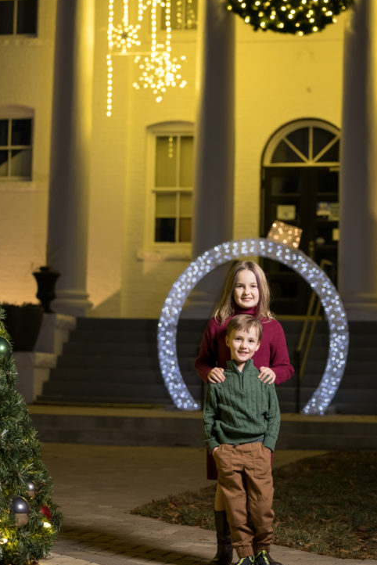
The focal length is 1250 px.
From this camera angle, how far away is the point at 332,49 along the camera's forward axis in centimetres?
2198

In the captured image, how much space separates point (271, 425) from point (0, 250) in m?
16.7

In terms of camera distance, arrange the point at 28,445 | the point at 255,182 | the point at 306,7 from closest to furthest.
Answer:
the point at 28,445 < the point at 306,7 < the point at 255,182

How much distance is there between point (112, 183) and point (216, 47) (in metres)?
4.54

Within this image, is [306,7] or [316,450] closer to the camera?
[316,450]

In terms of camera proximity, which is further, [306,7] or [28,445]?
[306,7]

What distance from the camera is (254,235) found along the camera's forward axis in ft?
72.7

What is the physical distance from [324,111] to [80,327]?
633 cm

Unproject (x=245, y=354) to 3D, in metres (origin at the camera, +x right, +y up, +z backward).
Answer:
(0.30, -0.37, -6.44)

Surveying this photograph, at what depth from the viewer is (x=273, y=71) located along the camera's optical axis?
2220cm

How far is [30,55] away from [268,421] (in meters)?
17.4

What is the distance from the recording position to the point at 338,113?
21913 millimetres

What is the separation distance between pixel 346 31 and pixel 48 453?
8.59 m

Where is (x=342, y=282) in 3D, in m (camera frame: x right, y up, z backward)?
(2.28, 0.01, -18.41)

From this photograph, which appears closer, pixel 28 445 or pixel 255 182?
pixel 28 445

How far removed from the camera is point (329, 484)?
10519 millimetres

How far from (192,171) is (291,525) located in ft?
47.7

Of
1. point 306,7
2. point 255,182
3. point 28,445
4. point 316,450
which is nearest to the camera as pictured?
point 28,445

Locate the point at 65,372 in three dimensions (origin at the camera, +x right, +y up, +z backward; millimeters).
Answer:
(-1740, -1264, -17636)

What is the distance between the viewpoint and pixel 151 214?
22.6 metres

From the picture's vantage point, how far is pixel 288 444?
1397 cm

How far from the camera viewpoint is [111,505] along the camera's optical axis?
9.38 metres

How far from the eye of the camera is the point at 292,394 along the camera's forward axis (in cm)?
1642
